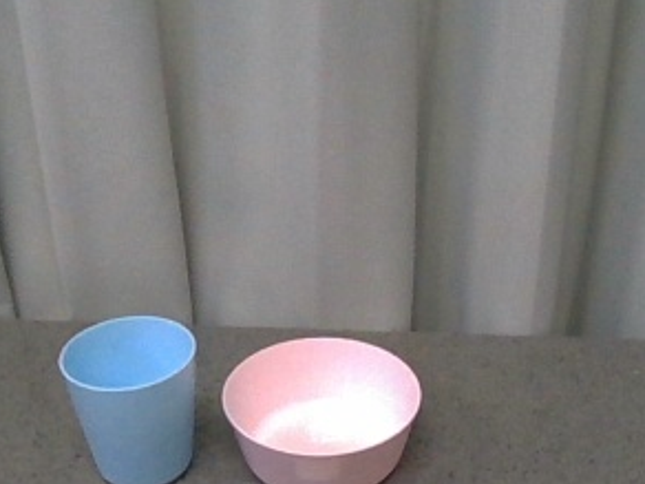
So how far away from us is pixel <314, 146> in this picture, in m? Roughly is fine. 0.62 m from the camera.
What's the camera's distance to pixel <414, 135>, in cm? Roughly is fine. Depth: 63 cm.
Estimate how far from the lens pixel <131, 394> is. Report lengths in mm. The depth is 471 mm.
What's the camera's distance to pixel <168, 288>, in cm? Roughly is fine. The depth is 68 cm.
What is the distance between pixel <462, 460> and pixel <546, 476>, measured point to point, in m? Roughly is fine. I'd say 0.05 m.
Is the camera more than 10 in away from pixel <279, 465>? yes
